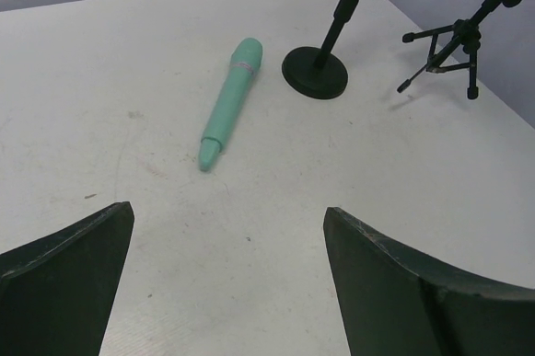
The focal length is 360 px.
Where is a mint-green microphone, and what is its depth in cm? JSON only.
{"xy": [245, 63], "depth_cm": 51.5}
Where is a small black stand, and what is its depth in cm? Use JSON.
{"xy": [312, 71], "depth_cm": 57.2}
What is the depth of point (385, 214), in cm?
46.8
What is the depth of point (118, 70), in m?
0.52
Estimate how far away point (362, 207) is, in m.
0.47
